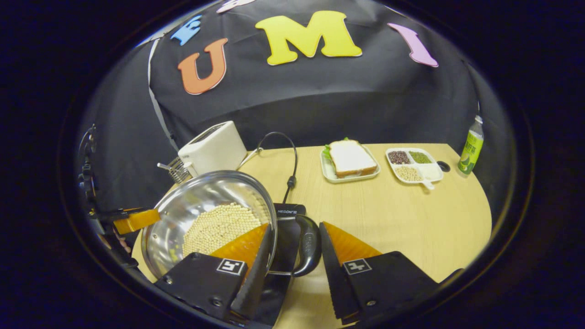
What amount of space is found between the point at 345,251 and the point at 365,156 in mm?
324

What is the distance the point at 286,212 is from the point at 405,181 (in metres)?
0.29

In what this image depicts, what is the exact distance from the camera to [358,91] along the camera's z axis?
1.443 ft

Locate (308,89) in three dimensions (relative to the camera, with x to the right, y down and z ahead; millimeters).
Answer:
(57, -333, 472)

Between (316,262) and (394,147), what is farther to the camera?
(394,147)

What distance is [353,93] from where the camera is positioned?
44.9 cm

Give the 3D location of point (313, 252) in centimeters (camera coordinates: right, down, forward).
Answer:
(1.7, 8.2, 10.9)

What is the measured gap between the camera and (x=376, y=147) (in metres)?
0.44

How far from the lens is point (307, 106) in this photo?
51.5 centimetres

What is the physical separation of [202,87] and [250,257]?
0.75 metres

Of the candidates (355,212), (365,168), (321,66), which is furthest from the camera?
(321,66)

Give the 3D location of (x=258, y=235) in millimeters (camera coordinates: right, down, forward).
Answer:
(-31, 68, 119)

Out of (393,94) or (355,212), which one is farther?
(393,94)

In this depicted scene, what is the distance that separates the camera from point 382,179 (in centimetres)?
32.6

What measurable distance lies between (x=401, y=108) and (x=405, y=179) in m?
0.39

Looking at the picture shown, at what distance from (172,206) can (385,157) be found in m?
0.57

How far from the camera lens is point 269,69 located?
437 mm

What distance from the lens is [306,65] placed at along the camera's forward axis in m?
0.41

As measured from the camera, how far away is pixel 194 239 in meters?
0.19

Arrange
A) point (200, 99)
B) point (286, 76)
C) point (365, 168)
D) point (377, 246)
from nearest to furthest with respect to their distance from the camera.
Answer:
point (377, 246), point (365, 168), point (286, 76), point (200, 99)

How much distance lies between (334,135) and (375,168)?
0.971 feet

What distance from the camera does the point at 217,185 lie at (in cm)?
25.2
